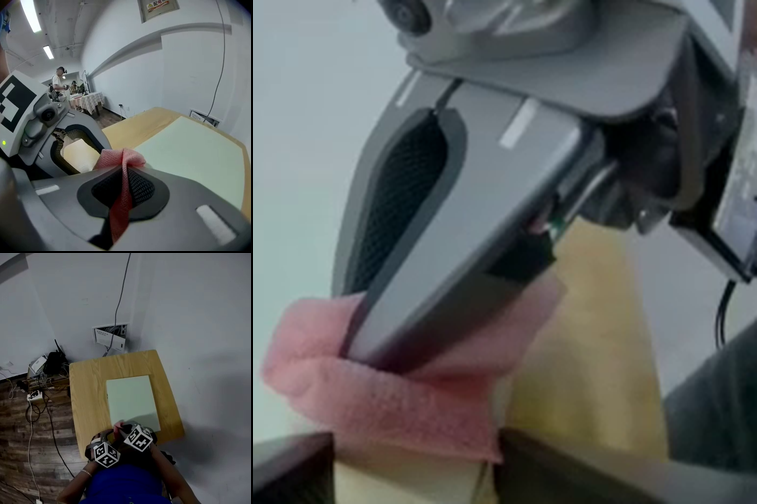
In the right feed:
How far is the cloth seen at (x=402, y=393) to the point at (x=609, y=149)? Answer in a sentence.
Taking depth into account, the cloth seen at (x=402, y=393) and the point at (x=609, y=149) are 11.3 cm apart.
How far is the point at (x=415, y=168) to the point at (x=275, y=1)? Answer in a sentence.
Taking depth into account, the point at (x=415, y=168) and the point at (x=275, y=1) are 45.8 cm apart.
How far is the point at (x=321, y=24) to the point at (x=590, y=78)? Answer in a sentence.
Taking depth into account, the point at (x=321, y=24) and the point at (x=590, y=78) are 44.3 cm apart.
How far is the point at (x=515, y=48) to the point at (x=519, y=14)? Answer in a sentence.
Taking depth into account, the point at (x=515, y=48) and the point at (x=519, y=14) are 1.1 cm apart.
